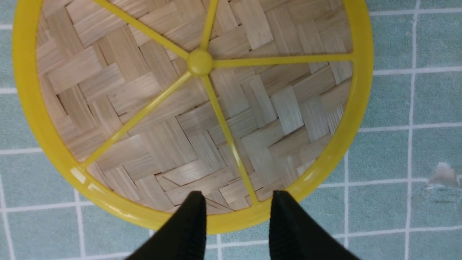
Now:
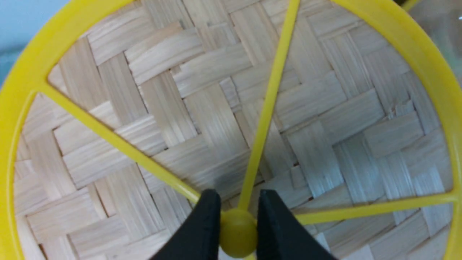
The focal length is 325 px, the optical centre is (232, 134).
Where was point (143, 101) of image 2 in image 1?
out of view
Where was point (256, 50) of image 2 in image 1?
out of view
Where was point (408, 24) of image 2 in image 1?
out of view
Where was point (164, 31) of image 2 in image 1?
out of view
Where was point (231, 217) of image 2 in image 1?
moved
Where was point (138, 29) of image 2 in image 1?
out of view
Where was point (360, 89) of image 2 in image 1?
out of view
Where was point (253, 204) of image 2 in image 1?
moved
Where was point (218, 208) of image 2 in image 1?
on the gripper
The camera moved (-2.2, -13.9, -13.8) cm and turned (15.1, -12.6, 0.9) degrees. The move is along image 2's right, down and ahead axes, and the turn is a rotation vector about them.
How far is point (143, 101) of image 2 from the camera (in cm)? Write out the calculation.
Match in image 1: out of view, so can't triangulate
Depth by eye ~ 13.0 cm
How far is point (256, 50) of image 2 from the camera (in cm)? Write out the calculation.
Match in image 1: out of view, so can't triangulate
Depth by eye ~ 13.3 cm
